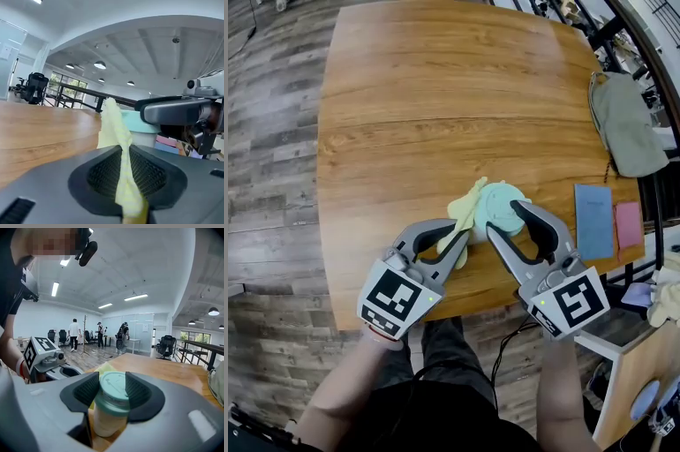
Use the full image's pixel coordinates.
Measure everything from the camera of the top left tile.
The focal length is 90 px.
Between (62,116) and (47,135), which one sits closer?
(47,135)

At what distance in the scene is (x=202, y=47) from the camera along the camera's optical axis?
1.843m

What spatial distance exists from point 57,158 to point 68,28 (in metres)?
3.890

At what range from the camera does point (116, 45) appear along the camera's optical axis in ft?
12.263

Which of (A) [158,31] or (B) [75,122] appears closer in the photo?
(B) [75,122]

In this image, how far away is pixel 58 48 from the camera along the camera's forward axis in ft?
8.755

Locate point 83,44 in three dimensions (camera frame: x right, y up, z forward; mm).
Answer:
(-1603, 3478, 4122)

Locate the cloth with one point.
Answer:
[115,142]

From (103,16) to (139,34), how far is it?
197.8 cm

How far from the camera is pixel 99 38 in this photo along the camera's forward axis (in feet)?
11.558

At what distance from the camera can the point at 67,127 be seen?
0.494 m

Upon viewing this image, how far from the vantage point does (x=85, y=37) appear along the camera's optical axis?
174.4cm

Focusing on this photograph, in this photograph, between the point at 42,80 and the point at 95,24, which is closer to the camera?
the point at 95,24

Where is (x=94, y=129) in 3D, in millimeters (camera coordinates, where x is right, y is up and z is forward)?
(-105, -105, 562)

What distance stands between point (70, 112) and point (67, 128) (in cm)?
34.4

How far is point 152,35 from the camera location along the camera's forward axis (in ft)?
8.032

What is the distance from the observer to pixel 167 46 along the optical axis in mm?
2659

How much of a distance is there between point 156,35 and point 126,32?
3.758ft
